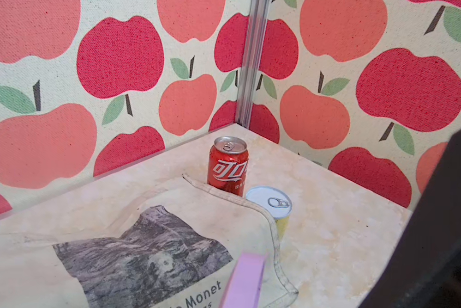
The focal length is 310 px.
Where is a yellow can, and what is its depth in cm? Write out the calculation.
Location: (267, 194)
Edge pixels: (257, 186), (287, 222)
Span in the image = sqrt((287 - 257)^2 + (222 - 186)^2) = 47 px
Physical span ≈ 7.6 cm
Distance from the camera = focal length * physical span / span in the image = 310 * 7.6 / 47 = 50.1 cm
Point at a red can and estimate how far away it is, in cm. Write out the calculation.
Location: (227, 161)
Edge pixels: (224, 190), (231, 136)
Span in the image = sqrt((231 - 224)^2 + (190 - 136)^2) = 54 px
Physical span ≈ 8.4 cm
Distance from the camera = focal length * physical span / span in the image = 310 * 8.4 / 54 = 48.2 cm
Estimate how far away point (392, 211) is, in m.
0.605
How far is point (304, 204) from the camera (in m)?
0.596
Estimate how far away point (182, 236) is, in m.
0.387
